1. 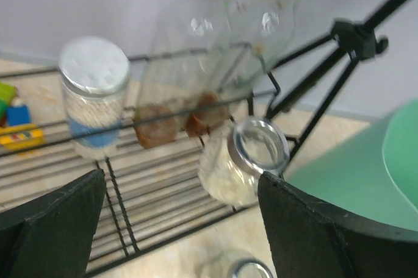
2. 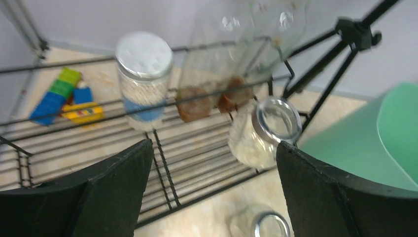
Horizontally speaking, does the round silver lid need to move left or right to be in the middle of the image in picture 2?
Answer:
right
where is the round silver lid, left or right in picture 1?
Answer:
left
